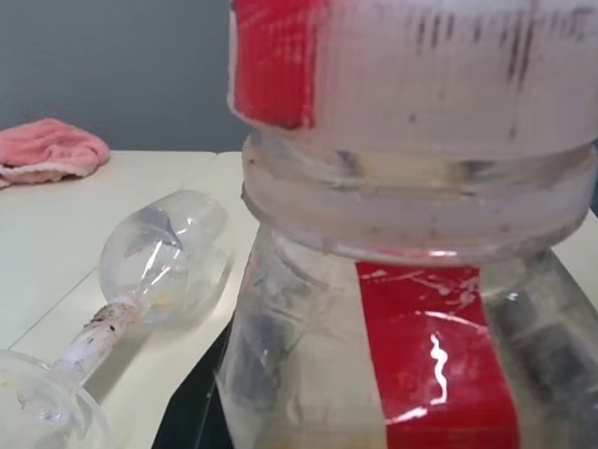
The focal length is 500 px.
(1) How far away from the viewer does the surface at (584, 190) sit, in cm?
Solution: approximately 5.9 centimetres
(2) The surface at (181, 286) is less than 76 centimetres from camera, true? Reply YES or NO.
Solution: YES
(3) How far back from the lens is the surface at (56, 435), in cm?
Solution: approximately 23.8 centimetres
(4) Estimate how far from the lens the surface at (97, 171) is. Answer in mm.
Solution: approximately 650 millimetres
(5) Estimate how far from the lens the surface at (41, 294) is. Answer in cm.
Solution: approximately 38.1 centimetres
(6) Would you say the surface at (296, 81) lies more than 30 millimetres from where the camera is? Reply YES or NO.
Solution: YES
